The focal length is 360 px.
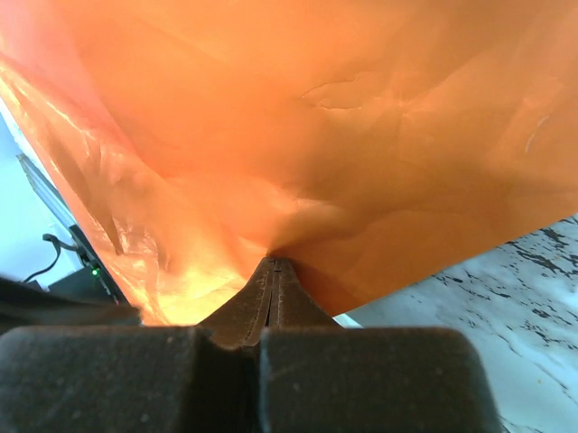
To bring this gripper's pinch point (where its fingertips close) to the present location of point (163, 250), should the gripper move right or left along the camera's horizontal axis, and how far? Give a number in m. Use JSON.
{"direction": "left", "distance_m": 0.057}

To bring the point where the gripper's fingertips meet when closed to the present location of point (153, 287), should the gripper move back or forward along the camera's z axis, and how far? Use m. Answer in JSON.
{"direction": "forward", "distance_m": 0.041}

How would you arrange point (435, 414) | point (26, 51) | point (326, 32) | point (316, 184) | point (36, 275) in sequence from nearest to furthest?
1. point (435, 414)
2. point (326, 32)
3. point (316, 184)
4. point (26, 51)
5. point (36, 275)

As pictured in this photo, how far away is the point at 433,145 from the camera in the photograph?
79 millimetres

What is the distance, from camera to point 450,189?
82mm

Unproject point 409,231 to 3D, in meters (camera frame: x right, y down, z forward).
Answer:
(0.032, 0.004, 0.096)

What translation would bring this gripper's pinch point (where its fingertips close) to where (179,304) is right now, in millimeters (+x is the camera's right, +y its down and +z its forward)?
(-54, 26, 40)

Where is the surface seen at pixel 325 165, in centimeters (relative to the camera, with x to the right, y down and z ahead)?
(1.0, -1.5, 10.1)

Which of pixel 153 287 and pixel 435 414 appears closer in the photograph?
pixel 435 414

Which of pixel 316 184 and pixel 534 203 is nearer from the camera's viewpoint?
pixel 534 203

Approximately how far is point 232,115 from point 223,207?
0.039 meters

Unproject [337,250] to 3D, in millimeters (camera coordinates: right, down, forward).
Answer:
(15, 10, 116)

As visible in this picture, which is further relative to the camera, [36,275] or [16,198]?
[36,275]

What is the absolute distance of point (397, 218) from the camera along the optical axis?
0.313 feet

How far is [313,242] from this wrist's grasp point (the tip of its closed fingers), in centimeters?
3.4

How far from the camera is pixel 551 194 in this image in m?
0.070

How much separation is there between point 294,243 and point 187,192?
5.4 centimetres

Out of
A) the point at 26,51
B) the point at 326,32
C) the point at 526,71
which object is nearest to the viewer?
the point at 526,71

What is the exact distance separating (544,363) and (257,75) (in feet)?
0.353

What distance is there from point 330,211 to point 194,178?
0.063 m

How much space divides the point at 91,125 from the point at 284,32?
0.391 ft

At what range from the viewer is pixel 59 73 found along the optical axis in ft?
0.519

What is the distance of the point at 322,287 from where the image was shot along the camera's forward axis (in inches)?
5.13

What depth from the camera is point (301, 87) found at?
94 millimetres

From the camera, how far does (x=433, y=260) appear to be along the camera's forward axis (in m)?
0.096

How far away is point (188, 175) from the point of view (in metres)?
0.144

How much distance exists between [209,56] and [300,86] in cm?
3.5
